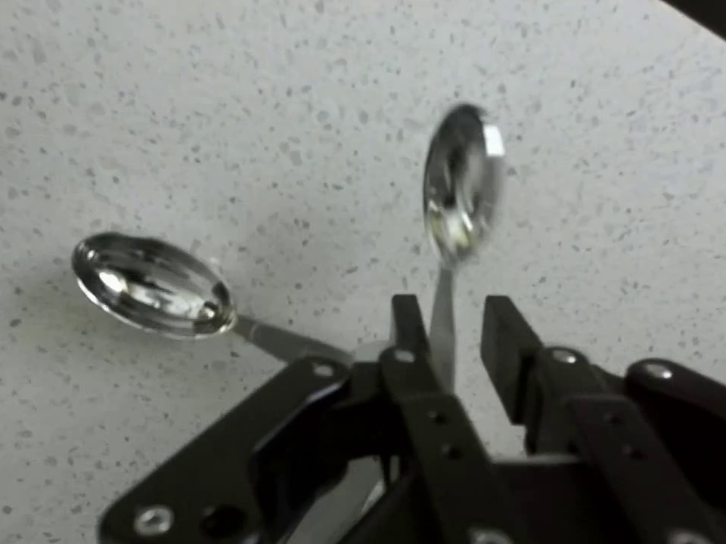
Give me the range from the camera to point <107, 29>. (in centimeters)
Estimated at 17.0 centimeters.
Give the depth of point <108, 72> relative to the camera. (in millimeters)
It's about 172 millimeters away.
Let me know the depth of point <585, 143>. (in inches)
It's roughly 8.1 inches from the lens.
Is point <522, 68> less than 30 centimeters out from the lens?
Yes
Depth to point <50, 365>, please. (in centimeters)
I'd say 18.9 centimeters.
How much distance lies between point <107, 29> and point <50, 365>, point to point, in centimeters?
My estimate is 11.3 centimeters.
